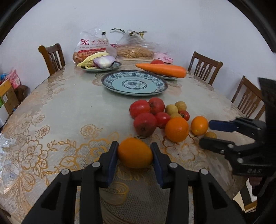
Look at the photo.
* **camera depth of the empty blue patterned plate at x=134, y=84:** 27.6 cm
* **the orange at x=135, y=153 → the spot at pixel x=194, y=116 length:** 17.2 cm
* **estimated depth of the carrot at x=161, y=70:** 33.1 cm
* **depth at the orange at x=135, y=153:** 9.5 cm
